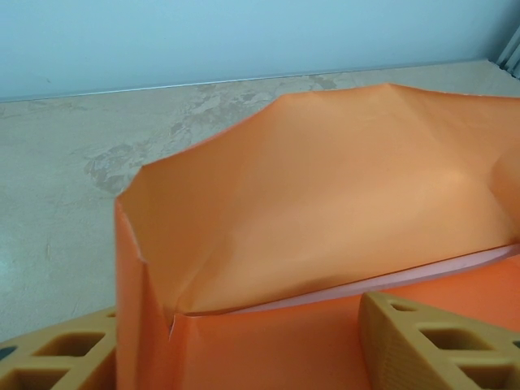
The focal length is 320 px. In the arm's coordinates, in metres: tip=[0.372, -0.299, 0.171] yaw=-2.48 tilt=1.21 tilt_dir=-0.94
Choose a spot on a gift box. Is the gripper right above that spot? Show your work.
Gift box: pixel (422, 270)
Going straight down, the gripper lands at: (259, 309)
Gap right in the image ≈ 0.054 m
Gap up in the image ≈ 0.015 m
Image right, in the arm's axes = (cos(yaw), sin(yaw)) = (cos(-2.48), sin(-2.48)) = (-0.789, -0.614)
Image up, in the arm's axes = (-sin(yaw), cos(yaw)) = (0.614, -0.789)
Move = gap right * image right + gap up * image up = 0.054 * (-0.789, -0.614) + 0.015 * (0.614, -0.789) = (-0.033, -0.045) m
Target = tip + move = (0.372, -0.299) + (-0.033, -0.045) = (0.339, -0.344) m
Distance to move = sqrt((-0.033)^2 + (-0.045)^2) = 0.056 m
Lined up (within 0.02 m)? 0.056 >= 0.02, so no
